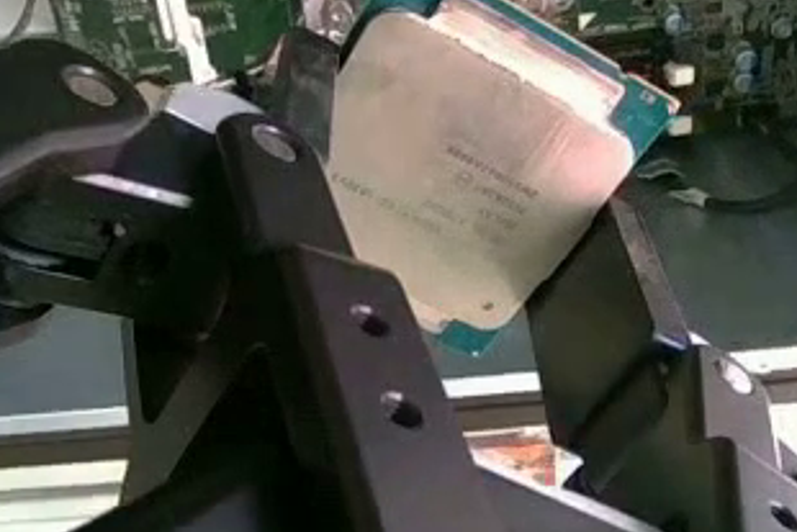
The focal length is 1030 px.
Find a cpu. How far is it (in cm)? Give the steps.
Location: (474, 158)
Opposite edges: (335, 82), (583, 234)
Size in pixels = √((583 - 335)² + (234 - 82)²) = 291 px
True size ≈ 4.2 cm
Depth = focal length · true size / size in pixels = 1030 · 4.2 / 291 = 14.9 cm
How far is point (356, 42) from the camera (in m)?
0.14
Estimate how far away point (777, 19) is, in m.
0.38
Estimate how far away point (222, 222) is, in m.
0.10
